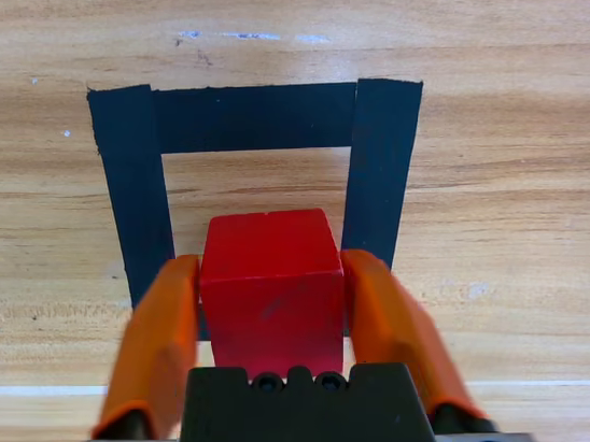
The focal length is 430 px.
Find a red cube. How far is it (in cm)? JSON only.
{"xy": [272, 273], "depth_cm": 11.5}
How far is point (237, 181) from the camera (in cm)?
14.4
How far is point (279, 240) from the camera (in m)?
0.127
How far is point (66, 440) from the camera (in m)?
0.216
